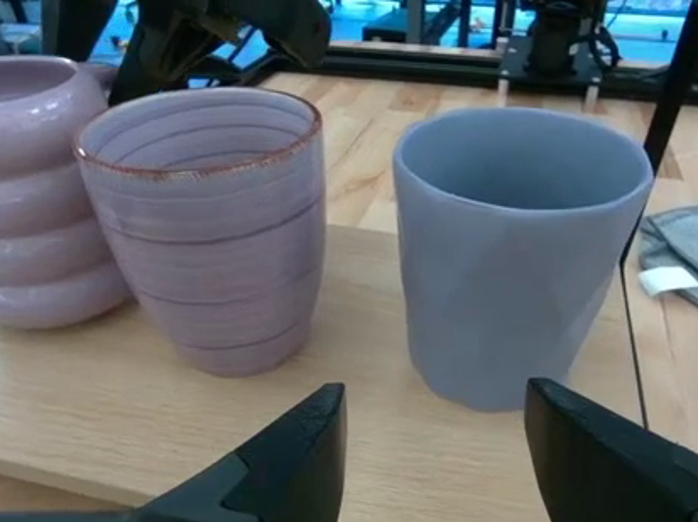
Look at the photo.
The left/right gap between the gripper fingers and the purple mug at [213, 284] measures 7.3 cm left.
The axial distance from the jaws to the purple mug at [213, 284] is 9.7 cm.
The straight-line distance between the gripper tips and the dusty blue ceramic mug at [524, 179] is 15.3 cm.
